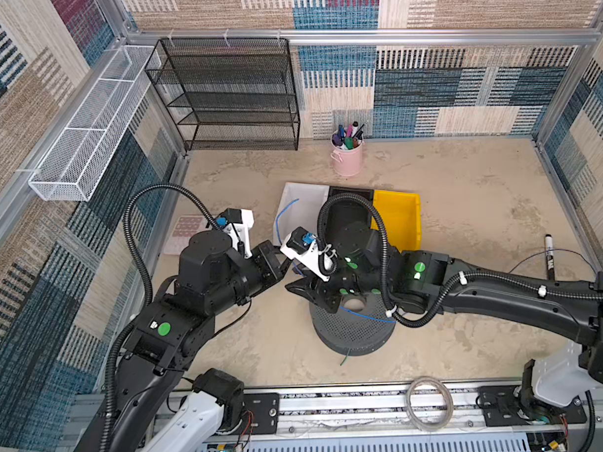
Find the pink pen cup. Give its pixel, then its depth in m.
(346, 163), 1.095 m
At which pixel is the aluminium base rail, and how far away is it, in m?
(446, 424), 0.725 m
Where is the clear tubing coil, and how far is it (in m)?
(424, 426), 0.708 m
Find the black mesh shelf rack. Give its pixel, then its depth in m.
(224, 94), 1.128 m
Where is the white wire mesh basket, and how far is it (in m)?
(72, 170), 0.712 m
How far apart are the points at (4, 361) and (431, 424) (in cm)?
75.0
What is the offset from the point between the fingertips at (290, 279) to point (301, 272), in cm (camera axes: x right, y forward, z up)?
2.0, 0.6, 1.0
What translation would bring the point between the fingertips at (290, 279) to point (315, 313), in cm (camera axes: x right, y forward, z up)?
3.5, 12.5, -10.7
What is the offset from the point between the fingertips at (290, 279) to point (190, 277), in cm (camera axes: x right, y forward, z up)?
-9.9, -19.5, 5.5
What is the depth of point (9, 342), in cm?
62.3
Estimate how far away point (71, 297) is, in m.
0.77
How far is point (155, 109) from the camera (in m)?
1.11
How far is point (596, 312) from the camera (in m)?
0.43
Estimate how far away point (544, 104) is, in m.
1.19
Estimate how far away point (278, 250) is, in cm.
59.9
